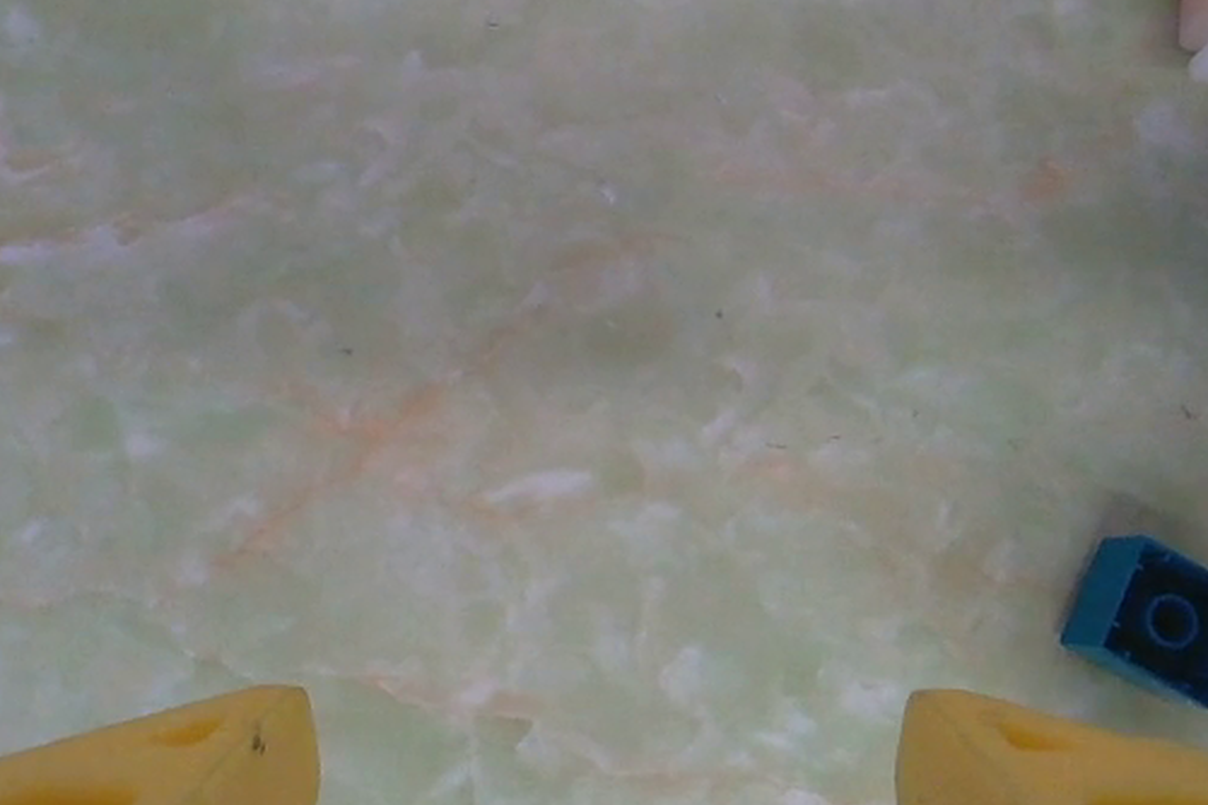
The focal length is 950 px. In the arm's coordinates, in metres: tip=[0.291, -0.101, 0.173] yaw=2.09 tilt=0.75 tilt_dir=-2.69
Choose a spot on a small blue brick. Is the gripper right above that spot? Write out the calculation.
Small blue brick: pixel (1158, 620)
Where the gripper would land: (568, 634)
Error right in the picture ≈ 0.152 m
Error up in the picture ≈ 0.005 m
Picture right, in the arm's axes = (cos(yaw), sin(yaw)) = (cos(2.09), sin(2.09)) = (-0.496, 0.868)
Picture up, in the arm's axes = (-sin(yaw), cos(yaw)) = (-0.868, -0.496)
Move = error right × picture right + error up × picture up = 0.152 × (-0.496, 0.868) + 0.005 × (-0.868, -0.496) = (-0.080, 0.129) m
New position = tip + move = (0.291, -0.101) + (-0.080, 0.129) = (0.211, 0.028) m
Length of the move = √((-0.080)² + 0.129²) = 0.152 m
Lined up (within 0.02 m)? 0.152 ≥ 0.02, so no
